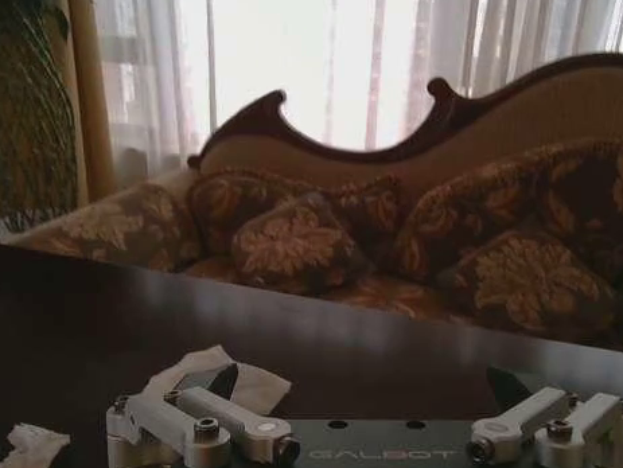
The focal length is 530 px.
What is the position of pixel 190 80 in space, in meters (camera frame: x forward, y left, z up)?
(2.529, 0.567, 0.724)

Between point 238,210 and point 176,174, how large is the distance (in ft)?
1.123

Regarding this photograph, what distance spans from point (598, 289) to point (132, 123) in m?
2.303

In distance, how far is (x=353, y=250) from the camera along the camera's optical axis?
1454mm

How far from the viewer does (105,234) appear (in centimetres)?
142.3

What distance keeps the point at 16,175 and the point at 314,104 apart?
4.113 feet

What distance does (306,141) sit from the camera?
1.835 m

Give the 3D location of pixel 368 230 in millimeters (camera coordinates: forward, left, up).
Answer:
(1590, -171, 10)

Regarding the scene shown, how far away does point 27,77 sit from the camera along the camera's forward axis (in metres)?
1.984

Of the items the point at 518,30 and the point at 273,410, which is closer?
the point at 273,410

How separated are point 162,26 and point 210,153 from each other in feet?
3.122

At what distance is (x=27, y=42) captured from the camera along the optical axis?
6.259 ft

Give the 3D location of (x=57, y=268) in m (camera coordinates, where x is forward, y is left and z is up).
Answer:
(0.676, 0.320, -0.044)

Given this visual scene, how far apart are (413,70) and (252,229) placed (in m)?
1.114

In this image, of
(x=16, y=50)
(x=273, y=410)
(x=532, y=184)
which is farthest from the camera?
(x=16, y=50)

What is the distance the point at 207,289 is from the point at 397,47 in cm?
185.0

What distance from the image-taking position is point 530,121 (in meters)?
1.554

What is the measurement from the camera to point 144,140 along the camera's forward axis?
107.97 inches

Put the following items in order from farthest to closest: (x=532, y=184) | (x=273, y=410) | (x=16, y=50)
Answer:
(x=16, y=50) → (x=532, y=184) → (x=273, y=410)

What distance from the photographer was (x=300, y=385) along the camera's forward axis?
0.467 metres

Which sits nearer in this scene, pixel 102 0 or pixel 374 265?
pixel 374 265

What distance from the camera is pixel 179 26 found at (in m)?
2.459

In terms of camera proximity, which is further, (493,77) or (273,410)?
(493,77)
